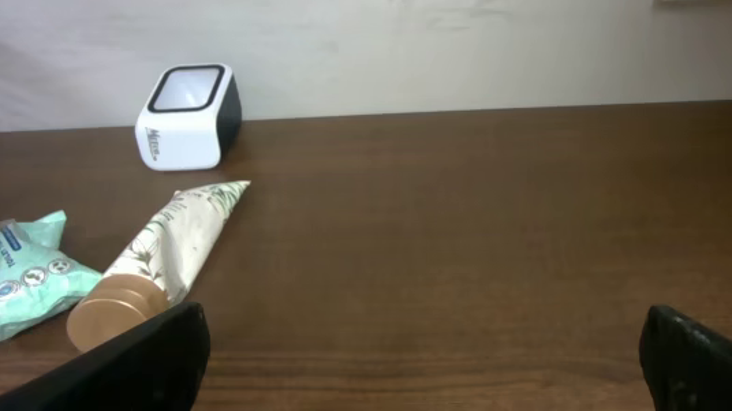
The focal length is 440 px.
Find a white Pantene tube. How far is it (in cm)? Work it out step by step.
Pixel: (145, 283)
Endpoints: (134, 240), (189, 287)
Span in pixels = √((189 - 134)² + (287 - 240)²) = 72 px
Actual span ≈ 5.3 cm
Depth = focal length × actual span / span in pixels = 440 × 5.3 / 72 = 32.4 cm
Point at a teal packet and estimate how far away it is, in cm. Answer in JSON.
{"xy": [38, 280], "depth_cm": 30.0}
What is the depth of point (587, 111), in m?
0.627
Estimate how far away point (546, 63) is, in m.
0.608
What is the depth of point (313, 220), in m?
0.418
